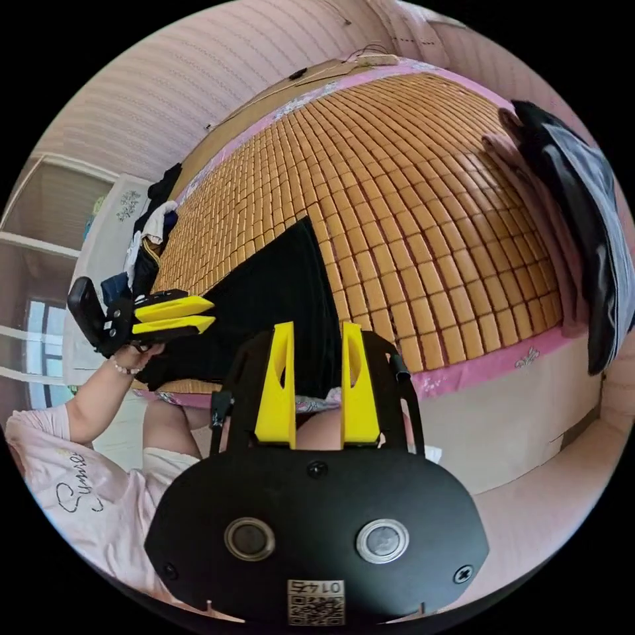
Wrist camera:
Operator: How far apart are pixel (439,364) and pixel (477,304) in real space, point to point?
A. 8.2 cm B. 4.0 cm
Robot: A
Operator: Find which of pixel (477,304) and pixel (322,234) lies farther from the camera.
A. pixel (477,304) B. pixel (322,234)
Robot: B
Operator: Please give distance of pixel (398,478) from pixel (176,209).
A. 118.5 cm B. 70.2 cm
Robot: A
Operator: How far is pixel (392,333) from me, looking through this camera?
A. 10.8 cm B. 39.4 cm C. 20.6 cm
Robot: C
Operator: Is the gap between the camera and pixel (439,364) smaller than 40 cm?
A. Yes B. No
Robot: A
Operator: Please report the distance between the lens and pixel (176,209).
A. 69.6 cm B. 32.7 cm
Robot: A
